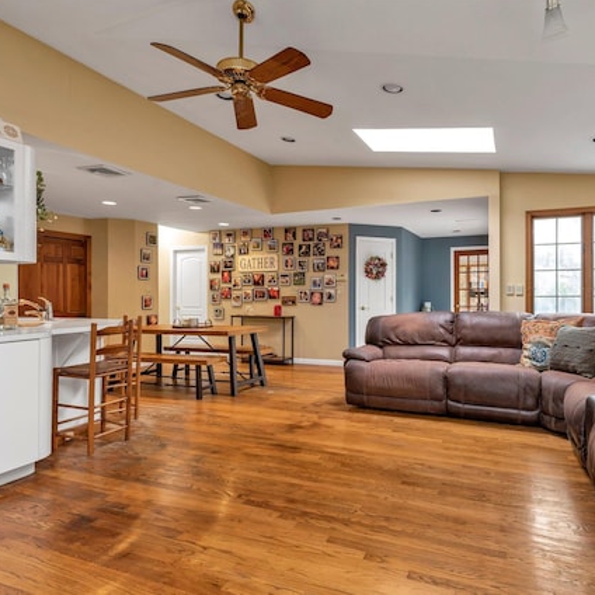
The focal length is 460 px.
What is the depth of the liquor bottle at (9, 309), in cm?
313.7
